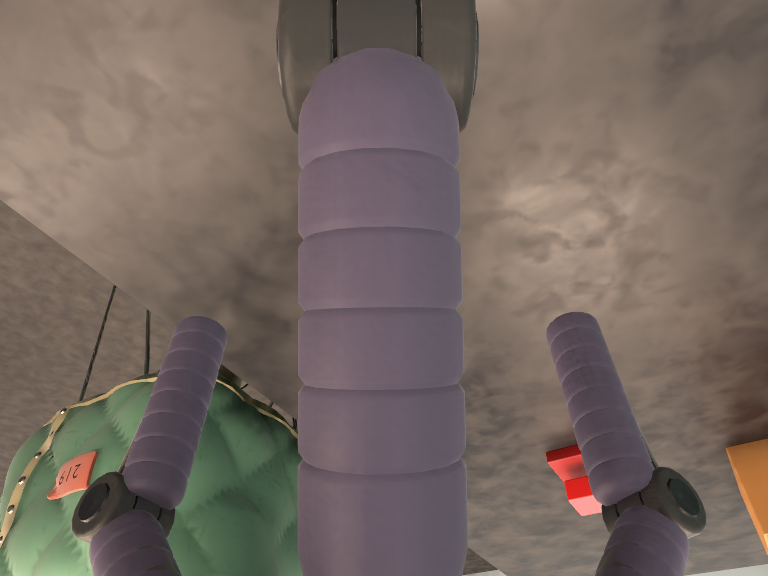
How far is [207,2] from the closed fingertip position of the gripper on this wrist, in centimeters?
22.9

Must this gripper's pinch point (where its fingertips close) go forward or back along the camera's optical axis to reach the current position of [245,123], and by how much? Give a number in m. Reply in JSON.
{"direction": "forward", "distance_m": 0.208}

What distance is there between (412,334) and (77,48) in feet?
1.135

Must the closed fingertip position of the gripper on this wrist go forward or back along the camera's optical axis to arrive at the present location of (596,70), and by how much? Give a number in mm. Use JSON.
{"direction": "forward", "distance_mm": 180}

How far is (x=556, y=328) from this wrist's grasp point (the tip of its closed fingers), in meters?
0.051

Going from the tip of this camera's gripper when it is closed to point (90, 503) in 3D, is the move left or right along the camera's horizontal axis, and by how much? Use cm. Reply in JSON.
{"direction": "left", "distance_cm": 6.1}

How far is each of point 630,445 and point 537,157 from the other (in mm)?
266

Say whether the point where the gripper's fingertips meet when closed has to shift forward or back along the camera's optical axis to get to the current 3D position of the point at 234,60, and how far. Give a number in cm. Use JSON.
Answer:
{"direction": "forward", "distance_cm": 18.0}

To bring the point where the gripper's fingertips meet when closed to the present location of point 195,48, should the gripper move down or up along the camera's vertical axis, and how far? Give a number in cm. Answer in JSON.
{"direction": "up", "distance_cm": 12.2}

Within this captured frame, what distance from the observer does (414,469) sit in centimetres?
4.0

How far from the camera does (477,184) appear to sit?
369 mm

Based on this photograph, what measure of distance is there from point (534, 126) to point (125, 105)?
246mm

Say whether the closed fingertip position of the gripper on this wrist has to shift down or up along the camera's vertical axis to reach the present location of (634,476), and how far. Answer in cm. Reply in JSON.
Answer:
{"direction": "down", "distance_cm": 4.9}

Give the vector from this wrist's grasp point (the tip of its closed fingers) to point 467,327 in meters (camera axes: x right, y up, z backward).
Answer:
(0.071, -0.044, -0.343)

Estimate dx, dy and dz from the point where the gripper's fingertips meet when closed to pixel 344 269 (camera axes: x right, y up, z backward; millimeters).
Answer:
(-3, -9, 91)

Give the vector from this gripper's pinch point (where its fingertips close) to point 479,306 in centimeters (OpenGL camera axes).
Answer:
(7.8, -2.5, -32.4)

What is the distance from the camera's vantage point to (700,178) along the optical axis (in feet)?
1.190

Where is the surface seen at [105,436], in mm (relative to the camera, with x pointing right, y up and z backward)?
(-310, -165, -622)

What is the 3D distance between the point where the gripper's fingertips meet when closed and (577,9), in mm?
229

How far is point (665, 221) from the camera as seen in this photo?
0.389m
